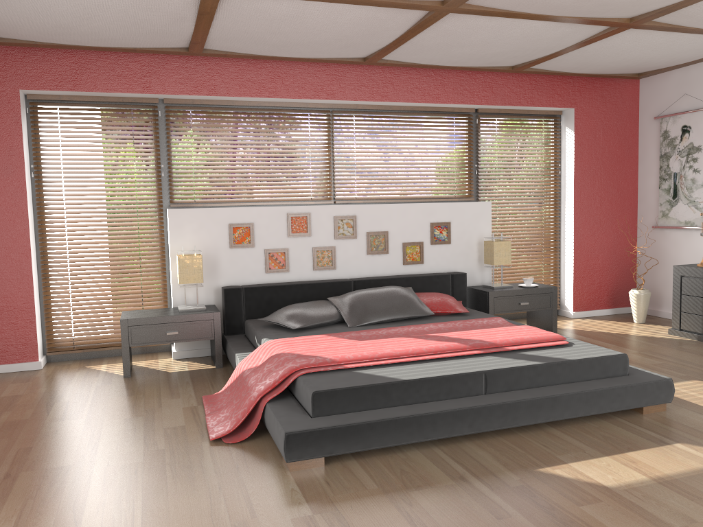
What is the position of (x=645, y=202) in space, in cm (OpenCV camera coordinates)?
(302, -63, 625)

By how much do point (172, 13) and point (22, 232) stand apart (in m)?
2.09

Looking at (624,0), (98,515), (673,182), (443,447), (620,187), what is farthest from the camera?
(620,187)

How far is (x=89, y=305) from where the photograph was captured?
497cm

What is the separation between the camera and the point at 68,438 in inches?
125

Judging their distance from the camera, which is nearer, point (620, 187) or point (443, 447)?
point (443, 447)

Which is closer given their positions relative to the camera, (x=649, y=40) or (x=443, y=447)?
(x=443, y=447)

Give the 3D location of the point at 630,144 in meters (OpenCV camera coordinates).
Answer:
(2.87, -1.23, 6.26)

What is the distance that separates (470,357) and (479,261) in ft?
7.87

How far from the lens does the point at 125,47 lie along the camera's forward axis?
4.41m

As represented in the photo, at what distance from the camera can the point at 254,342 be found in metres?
4.41

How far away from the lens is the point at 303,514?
233cm

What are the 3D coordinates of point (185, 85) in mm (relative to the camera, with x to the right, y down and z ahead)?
(-1326, -1419, 4849)

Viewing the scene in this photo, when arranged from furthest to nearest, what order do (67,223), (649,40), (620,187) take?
1. (620,187)
2. (67,223)
3. (649,40)

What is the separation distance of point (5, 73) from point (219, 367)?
2.66m

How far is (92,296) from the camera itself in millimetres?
4968

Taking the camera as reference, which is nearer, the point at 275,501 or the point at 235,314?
the point at 275,501

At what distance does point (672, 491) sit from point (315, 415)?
1528 mm

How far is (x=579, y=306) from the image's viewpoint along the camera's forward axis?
6.21 m

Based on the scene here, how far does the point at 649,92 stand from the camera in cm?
613

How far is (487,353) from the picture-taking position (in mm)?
3525

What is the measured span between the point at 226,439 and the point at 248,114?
119 inches

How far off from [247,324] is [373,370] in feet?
5.76
